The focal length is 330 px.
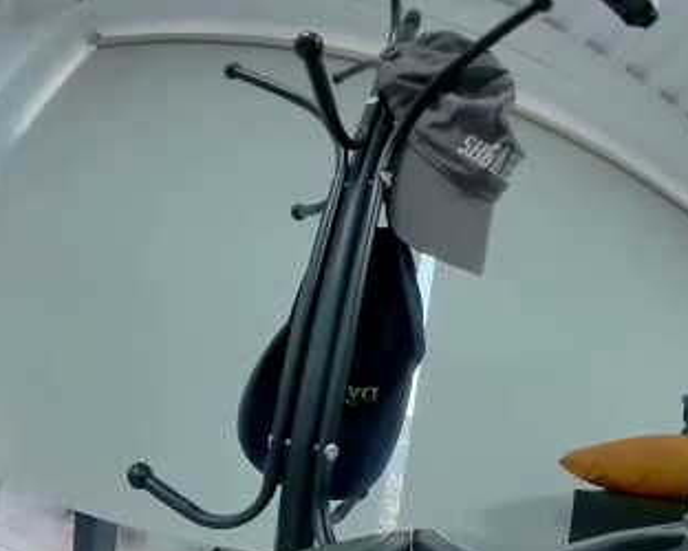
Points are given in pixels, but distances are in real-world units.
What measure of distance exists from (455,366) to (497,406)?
0.17 m

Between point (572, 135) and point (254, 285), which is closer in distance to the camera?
point (254, 285)

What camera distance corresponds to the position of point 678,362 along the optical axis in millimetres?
957

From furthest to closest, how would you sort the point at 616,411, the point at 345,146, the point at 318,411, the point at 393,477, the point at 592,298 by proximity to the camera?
the point at 592,298 > the point at 616,411 > the point at 393,477 > the point at 345,146 > the point at 318,411

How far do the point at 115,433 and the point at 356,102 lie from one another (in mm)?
1330

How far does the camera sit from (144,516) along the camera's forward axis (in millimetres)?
643

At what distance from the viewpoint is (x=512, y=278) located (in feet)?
3.35

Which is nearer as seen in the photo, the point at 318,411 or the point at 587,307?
the point at 318,411

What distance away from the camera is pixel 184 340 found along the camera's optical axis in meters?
0.85

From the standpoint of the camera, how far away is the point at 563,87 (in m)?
1.31

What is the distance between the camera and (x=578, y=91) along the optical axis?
1309 mm

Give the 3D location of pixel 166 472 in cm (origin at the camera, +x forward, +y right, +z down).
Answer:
(69.7, -46.2, 44.9)

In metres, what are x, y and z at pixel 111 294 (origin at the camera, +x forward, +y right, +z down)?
(0.898, -0.660, 0.019)

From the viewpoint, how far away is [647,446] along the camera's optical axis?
417 mm

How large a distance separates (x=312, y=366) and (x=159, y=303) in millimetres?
804

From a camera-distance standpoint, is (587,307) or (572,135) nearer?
(587,307)

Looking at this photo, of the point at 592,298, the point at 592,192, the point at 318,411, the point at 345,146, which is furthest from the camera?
the point at 592,192

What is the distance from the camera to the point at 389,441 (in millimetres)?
234

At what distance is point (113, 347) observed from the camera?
0.83 m

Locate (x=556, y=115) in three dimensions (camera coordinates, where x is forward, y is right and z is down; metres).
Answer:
(1.356, 0.920, -0.800)

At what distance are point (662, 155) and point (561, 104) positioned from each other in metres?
0.66

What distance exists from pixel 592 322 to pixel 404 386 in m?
1.09

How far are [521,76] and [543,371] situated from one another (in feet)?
4.24
